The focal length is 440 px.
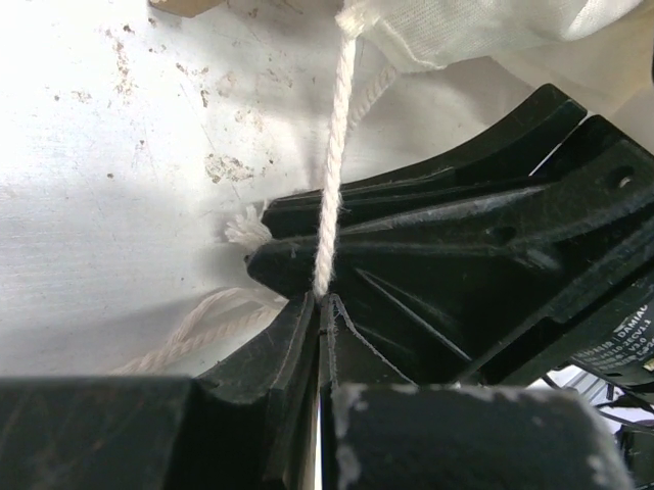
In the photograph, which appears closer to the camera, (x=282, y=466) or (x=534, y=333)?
(x=282, y=466)

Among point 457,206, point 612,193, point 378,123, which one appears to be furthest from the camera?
point 378,123

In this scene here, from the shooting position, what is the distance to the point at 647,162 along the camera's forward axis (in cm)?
11.5

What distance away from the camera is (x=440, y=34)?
0.134m

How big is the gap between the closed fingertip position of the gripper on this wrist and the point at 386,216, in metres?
0.039

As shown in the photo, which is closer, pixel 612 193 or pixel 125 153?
pixel 612 193

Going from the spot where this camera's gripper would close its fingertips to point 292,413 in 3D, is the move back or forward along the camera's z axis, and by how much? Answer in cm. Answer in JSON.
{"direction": "back", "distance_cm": 7.1}

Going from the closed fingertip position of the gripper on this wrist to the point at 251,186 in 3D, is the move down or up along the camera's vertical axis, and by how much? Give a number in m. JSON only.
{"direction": "up", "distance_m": 0.043}

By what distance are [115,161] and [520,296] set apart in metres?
0.137

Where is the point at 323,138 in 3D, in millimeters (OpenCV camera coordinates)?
(-2, -50, 210)

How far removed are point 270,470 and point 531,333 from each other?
0.372ft

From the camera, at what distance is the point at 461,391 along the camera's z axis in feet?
0.106

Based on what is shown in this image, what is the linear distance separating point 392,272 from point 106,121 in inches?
4.10

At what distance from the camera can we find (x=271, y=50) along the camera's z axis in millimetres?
184

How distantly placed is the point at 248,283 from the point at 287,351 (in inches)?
3.88

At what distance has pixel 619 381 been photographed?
0.551ft

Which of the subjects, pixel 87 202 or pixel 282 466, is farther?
pixel 87 202

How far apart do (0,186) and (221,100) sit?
0.259 feet

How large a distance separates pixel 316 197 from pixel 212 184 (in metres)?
0.041

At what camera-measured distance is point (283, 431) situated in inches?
2.79

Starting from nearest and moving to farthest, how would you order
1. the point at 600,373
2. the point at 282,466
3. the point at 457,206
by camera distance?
the point at 282,466, the point at 457,206, the point at 600,373

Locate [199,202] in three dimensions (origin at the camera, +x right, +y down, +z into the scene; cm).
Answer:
(-4.8, -1.6, 16.8)

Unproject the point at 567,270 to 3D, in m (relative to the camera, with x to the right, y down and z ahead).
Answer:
(0.071, 0.007, 0.128)

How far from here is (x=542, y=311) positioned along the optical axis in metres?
0.132

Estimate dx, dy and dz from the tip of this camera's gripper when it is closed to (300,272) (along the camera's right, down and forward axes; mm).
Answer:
(-6, -10, 0)

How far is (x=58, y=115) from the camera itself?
13.3 cm

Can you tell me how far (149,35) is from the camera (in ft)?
0.488
